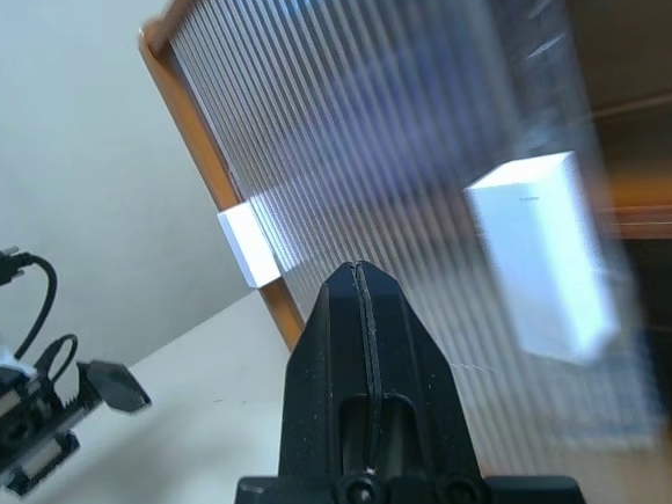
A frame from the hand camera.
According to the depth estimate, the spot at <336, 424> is 6.7 cm from the camera.
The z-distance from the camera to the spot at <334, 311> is 8.6 cm.
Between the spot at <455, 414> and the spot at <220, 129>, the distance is 28.1 cm.
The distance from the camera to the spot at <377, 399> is 7.0 cm.
